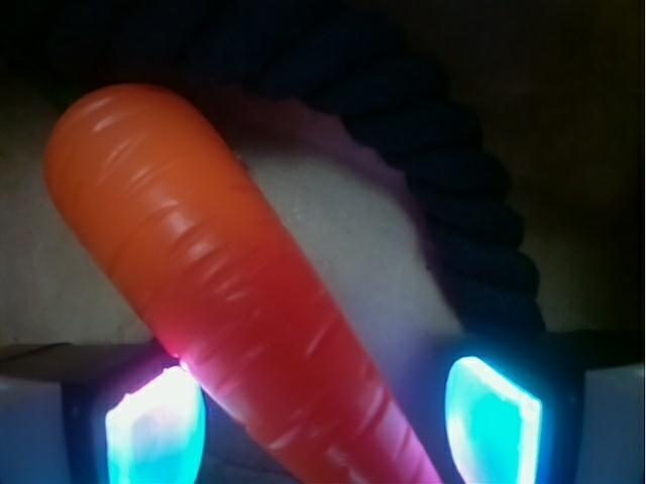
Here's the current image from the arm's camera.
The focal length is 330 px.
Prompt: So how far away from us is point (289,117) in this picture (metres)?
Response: The camera is 0.094 m from point (289,117).

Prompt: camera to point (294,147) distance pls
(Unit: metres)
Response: The camera is 0.095 m from point (294,147).

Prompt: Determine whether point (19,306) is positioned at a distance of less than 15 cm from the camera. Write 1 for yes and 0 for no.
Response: 1

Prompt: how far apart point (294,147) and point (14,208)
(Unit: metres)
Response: ~0.084 m

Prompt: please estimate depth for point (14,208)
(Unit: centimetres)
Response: 9.0 cm from the camera.

